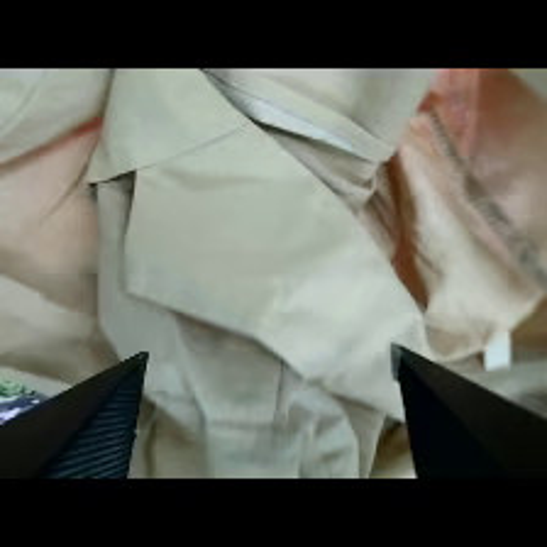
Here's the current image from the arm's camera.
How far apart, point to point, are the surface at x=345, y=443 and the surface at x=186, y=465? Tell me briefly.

roughly 8.2 cm

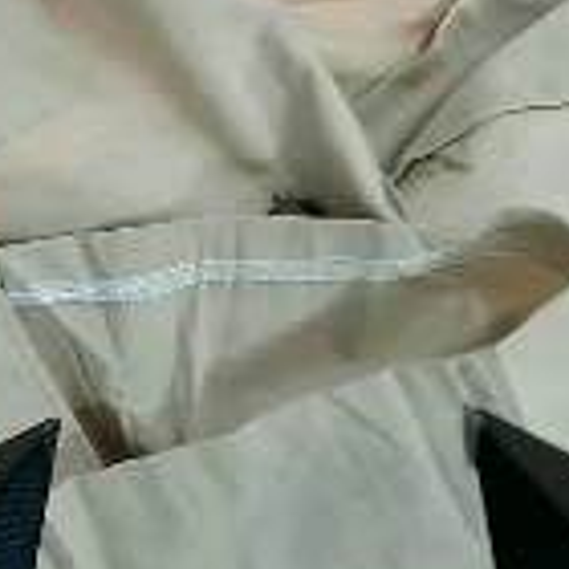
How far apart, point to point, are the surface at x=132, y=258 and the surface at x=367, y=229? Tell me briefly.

roughly 8.8 cm

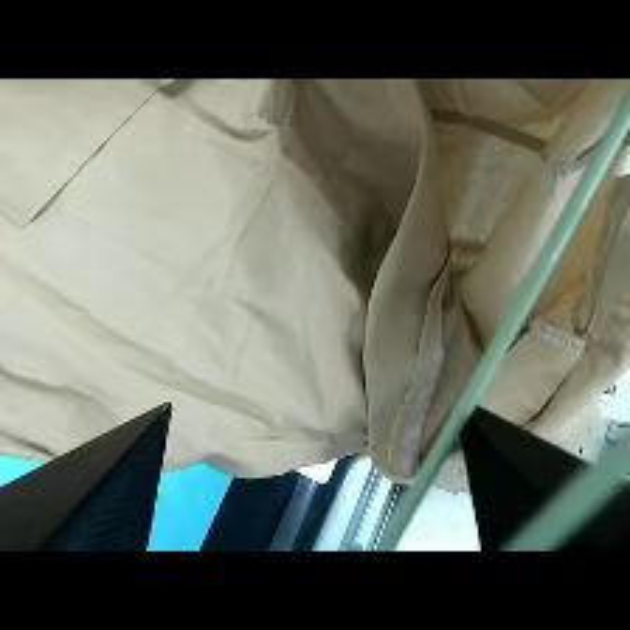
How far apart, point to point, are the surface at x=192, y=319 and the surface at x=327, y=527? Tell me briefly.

roughly 14.3 cm

